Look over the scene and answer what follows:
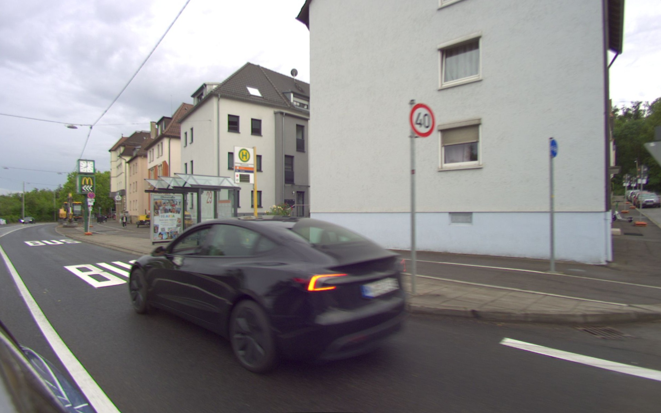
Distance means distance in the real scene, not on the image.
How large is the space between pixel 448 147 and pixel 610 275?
569cm

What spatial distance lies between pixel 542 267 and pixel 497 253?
116 cm

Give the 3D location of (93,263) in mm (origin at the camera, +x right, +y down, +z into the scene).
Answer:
(-7173, 1739, 10643)

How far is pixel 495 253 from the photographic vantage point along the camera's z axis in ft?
33.4

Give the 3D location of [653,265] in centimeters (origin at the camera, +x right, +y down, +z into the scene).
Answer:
(774, 138, 811)

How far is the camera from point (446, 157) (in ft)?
37.9

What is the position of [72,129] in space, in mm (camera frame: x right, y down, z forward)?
(-14811, -4302, 20096)

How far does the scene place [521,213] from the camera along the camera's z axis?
9768 mm

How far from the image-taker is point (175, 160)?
38022 millimetres

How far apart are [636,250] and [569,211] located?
3.38m

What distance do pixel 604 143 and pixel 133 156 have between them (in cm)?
6108

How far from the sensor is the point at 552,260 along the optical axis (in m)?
9.09

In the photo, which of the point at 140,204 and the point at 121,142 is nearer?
the point at 140,204

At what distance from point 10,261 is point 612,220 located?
17.9m

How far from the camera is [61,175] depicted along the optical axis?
4716cm

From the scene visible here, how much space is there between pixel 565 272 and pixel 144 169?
54252mm

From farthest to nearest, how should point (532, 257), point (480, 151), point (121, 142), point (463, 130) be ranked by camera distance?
point (121, 142) → point (480, 151) → point (463, 130) → point (532, 257)

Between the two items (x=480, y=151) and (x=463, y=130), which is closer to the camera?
(x=463, y=130)

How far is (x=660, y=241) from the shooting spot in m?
12.0

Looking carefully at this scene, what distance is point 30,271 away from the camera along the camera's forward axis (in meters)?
9.25

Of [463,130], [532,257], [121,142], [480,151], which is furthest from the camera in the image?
[121,142]

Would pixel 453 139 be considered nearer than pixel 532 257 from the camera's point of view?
No

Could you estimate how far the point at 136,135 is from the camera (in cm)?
7092
